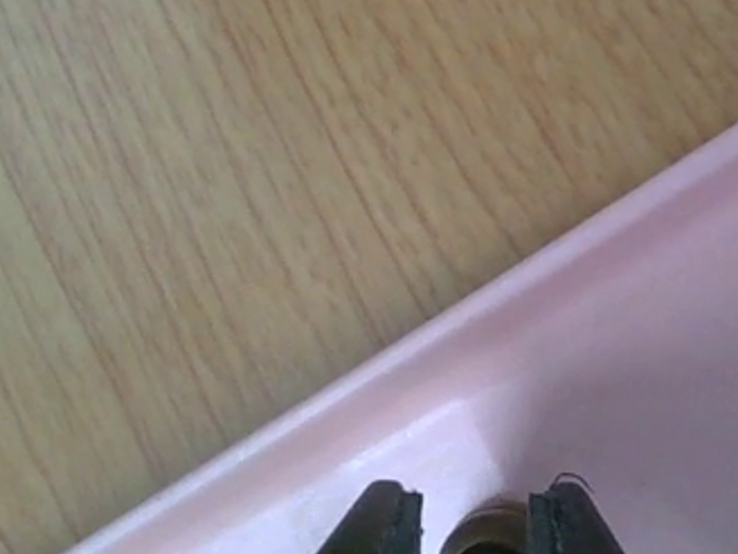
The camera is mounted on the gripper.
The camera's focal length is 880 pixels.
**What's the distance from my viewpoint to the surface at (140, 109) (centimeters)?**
14.3 cm or so.

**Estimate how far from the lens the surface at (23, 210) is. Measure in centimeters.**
The camera is 15.4 cm from the surface at (23, 210).

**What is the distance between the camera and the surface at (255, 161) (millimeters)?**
I'd estimate 133 mm.

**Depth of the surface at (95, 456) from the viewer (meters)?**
It's roughly 0.147 m from the lens.

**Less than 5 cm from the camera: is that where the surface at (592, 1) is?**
no

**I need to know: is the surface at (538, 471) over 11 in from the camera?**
no

